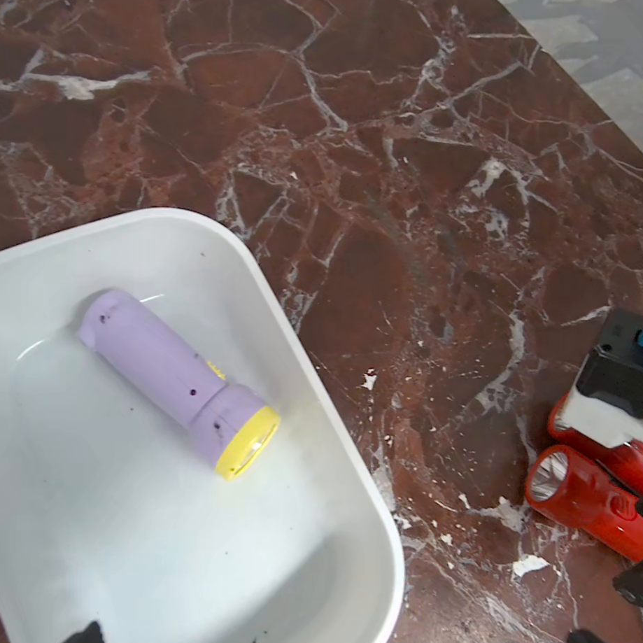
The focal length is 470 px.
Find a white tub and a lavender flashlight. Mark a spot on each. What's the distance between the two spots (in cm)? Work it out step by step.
White tub: pixel (238, 584), depth ~ 27.0 cm
Lavender flashlight: pixel (229, 420), depth ~ 25.1 cm
Offset across the image ~ 8.9 cm
Depth offset = 27.0 - 25.1 = 1.9 cm
Total distance = sqrt(offset across the image**2 + depth offset**2) = sqrt(8.9**2 + 1.9**2) = 9.1 cm
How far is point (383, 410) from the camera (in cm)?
32.8
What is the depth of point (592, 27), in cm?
53.1
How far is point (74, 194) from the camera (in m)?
0.32
